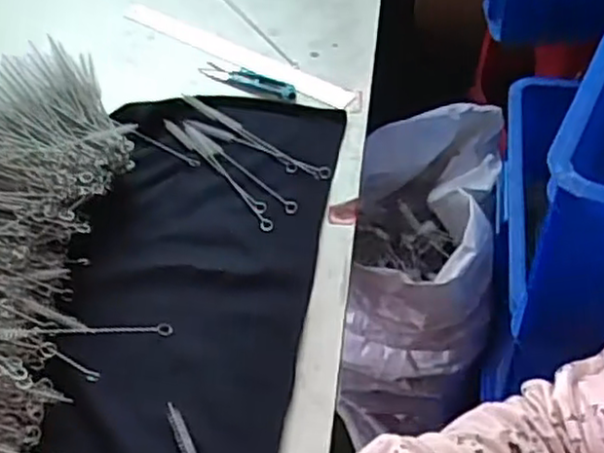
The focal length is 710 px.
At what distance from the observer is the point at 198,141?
695 millimetres

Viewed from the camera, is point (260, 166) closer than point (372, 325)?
Yes

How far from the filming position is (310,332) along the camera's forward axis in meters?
0.549

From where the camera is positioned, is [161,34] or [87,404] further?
[161,34]

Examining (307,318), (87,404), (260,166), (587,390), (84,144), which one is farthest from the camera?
(260,166)

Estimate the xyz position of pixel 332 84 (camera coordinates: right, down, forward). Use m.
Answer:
(0.033, -0.155, 0.770)

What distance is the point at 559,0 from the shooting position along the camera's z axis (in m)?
1.084

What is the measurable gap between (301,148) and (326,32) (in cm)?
23.6

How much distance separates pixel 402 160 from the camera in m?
1.023

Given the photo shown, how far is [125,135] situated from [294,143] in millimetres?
160

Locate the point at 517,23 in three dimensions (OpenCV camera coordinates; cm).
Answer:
(33.4, -31.4, 111.0)

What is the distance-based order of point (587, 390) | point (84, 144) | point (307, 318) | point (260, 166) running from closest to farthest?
point (587, 390)
point (307, 318)
point (84, 144)
point (260, 166)

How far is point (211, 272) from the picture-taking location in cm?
58.6

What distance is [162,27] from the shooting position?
863 mm

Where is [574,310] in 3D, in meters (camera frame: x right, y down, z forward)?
(0.236, 0.072, 0.644)

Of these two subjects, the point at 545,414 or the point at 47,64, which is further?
the point at 47,64

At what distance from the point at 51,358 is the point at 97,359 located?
3.4 centimetres

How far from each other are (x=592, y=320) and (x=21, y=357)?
18.94 inches

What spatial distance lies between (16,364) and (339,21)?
0.560m

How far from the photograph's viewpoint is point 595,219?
0.561 metres

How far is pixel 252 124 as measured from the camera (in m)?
0.715

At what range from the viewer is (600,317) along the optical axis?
653 millimetres

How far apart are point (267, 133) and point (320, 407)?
296 millimetres
